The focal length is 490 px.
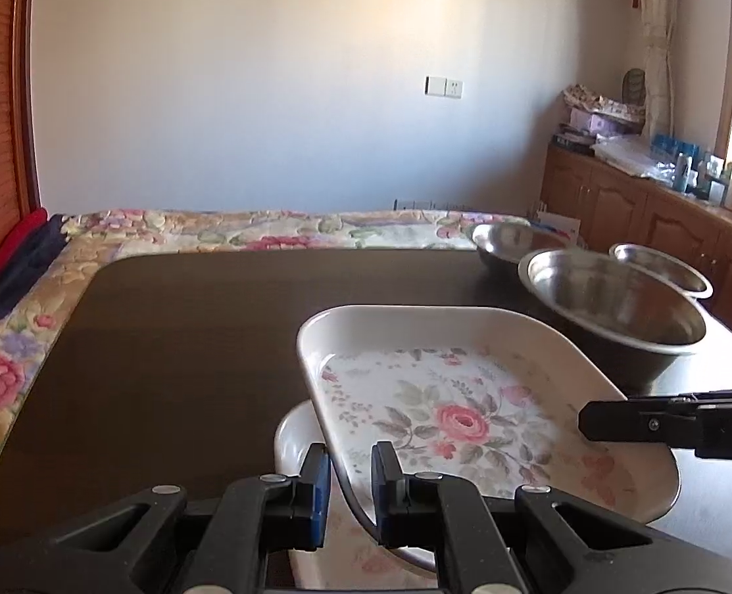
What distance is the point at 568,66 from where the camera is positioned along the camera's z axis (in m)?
2.067

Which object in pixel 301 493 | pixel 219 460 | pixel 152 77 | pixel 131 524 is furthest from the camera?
pixel 152 77

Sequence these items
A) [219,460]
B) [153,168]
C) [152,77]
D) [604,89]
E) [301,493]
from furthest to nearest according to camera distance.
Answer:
[604,89], [153,168], [152,77], [219,460], [301,493]

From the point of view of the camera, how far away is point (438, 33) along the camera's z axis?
1932 millimetres

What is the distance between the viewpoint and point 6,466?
217mm

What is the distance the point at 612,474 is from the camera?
18.0 cm

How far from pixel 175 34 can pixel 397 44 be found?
3.068 feet

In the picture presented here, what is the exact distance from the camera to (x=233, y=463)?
0.248m

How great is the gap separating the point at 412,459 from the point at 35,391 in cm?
26.7

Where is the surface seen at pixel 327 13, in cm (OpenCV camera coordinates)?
(-15.3, -120.2, 182.4)

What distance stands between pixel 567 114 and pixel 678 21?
77.5cm

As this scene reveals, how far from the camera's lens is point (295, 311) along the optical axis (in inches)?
15.83

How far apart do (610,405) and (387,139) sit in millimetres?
2066

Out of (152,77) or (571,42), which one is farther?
(571,42)

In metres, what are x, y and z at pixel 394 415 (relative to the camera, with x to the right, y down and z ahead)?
(0.012, 0.048, 0.196)

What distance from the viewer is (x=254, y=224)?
1364 millimetres

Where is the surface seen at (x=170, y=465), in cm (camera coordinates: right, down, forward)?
(-10.7, 9.0, 24.2)

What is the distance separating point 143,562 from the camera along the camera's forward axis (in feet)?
0.213

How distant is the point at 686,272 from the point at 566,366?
39.9cm

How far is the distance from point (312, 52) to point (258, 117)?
14.25 inches

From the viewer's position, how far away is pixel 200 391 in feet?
0.982

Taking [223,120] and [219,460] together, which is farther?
[223,120]

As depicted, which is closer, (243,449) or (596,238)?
(243,449)
